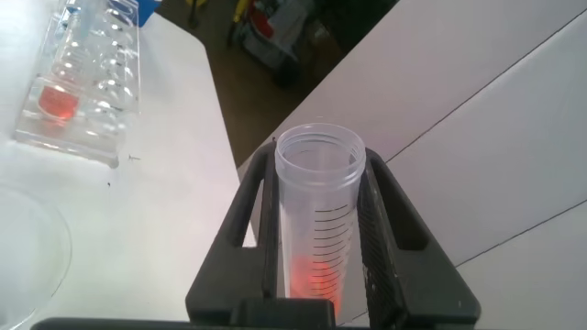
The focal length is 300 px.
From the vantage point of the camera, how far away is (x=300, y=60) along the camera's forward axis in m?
2.903

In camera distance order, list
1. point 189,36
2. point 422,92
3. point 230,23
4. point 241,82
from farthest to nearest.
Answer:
1. point 230,23
2. point 241,82
3. point 422,92
4. point 189,36

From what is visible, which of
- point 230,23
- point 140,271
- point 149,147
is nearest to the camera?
point 140,271

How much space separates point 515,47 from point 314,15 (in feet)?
7.409

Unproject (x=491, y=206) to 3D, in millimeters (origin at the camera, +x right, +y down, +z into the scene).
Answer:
(552, 106, 815)

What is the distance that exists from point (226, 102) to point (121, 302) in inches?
80.98

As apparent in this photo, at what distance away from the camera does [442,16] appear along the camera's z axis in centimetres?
90.5

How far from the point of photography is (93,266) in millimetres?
233

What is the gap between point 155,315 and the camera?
0.241m

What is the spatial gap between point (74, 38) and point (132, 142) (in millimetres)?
116

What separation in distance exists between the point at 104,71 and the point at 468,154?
919mm

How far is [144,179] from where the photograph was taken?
0.322 m

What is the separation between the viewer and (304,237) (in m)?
0.122

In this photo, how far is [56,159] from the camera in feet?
0.875

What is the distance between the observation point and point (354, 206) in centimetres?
11.9

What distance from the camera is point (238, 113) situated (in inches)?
86.08

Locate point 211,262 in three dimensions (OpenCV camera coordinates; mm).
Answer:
(-20, 24, 75)

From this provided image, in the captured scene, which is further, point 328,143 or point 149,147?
point 149,147

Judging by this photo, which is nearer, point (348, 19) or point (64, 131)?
point (64, 131)

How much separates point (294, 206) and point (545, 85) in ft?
3.154

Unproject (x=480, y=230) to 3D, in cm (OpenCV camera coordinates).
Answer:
(52.7, 17.4, 82.4)

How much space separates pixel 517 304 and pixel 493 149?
0.409m

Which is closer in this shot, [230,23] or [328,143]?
[328,143]
